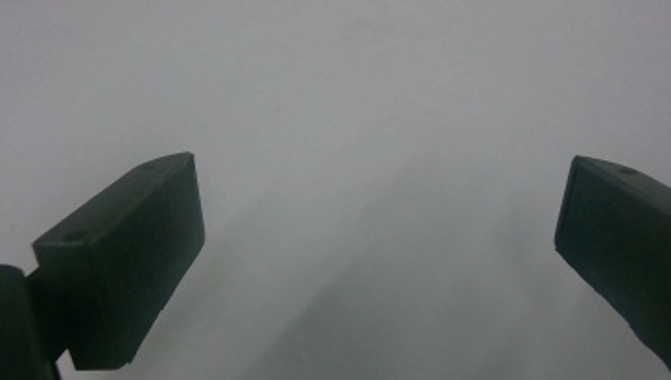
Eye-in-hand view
### The spot at (251, 257) is how far from the camera in centimeters?
13.6

### The spot at (502, 28) is how far from the camera in centimeters?
18.7

### The spot at (426, 207) is how far from the camera in centimeters?
13.7

### The spot at (80, 225) is how far from the camera in centimeters?
6.8

### The spot at (198, 122) is how far from the camera in centimeters?
18.0

